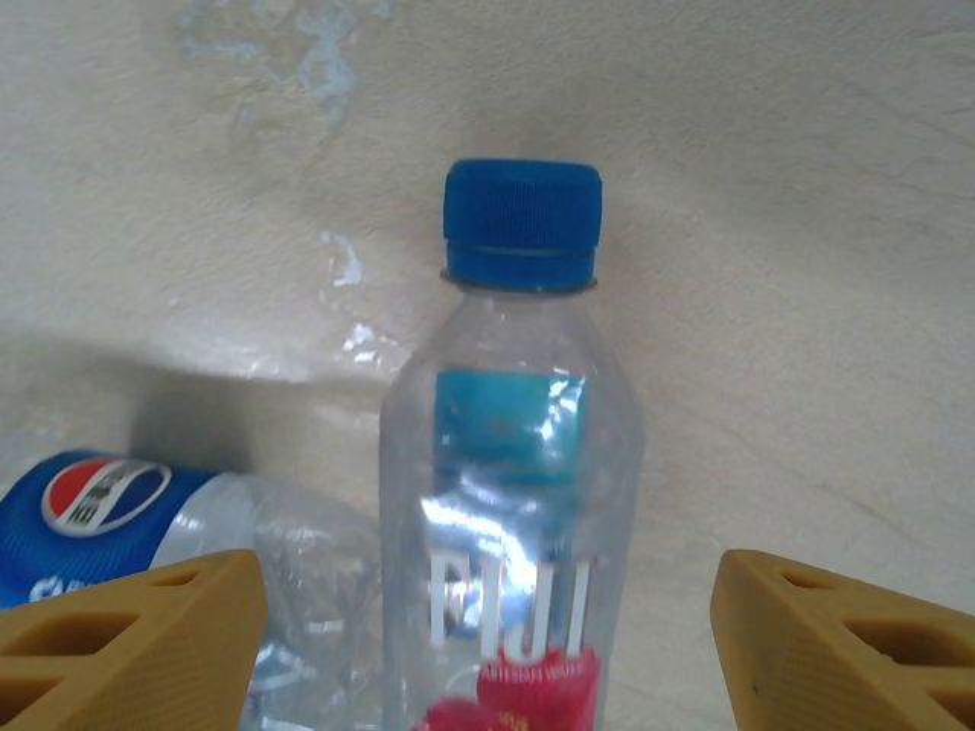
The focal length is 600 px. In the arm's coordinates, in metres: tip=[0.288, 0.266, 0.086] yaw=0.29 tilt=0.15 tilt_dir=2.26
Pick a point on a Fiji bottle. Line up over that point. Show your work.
Fiji bottle: pixel (511, 503)
Going straight down, the gripper lands at: (495, 505)
Error right in the image ≈ 0.003 m
Error up in the image ≈ 0.000 m
Image right, in the arm's axes = (cos(yaw), sin(yaw)) = (cos(0.29), sin(0.29)) = (0.958, 0.286)
Image up, in the arm's axes = (-sin(yaw), cos(yaw)) = (-0.286, 0.958)
Move = error right × image right + error up × image up = 0.003 × (0.958, 0.286) + 0.000 × (-0.286, 0.958) = (0.003, 0.001) m
Goal = tip + move = (0.288, 0.266) + (0.003, 0.001) = (0.291, 0.267) m
Length of the move = √(0.003² + 0.001²) = 0.003 m
Already lined up (within 0.02 m)? 0.003 < 0.02, so yes
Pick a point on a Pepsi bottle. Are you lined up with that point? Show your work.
Pepsi bottle: pixel (137, 517)
Going straight down, the gripper lands at: (495, 505)
Error right in the image ≈ -0.083 m
Error up in the image ≈ -0.015 m
Image right, in the arm's axes = (cos(yaw), sin(yaw)) = (cos(0.29), sin(0.29)) = (0.958, 0.286)
Image up, in the arm's axes = (-sin(yaw), cos(yaw)) = (-0.286, 0.958)
Move = error right × image right + error up × image up = -0.083 × (0.958, 0.286) + (-0.015) × (-0.286, 0.958) = (-0.075, -0.038) m
Goal = tip + move = (0.288, 0.266) + (-0.075, -0.038) = (0.213, 0.228) m
Length of the move = √((-0.075)² + (-0.038)²) = 0.084 m
Lined up (within 0.02 m)? 0.084 ≥ 0.02, so no
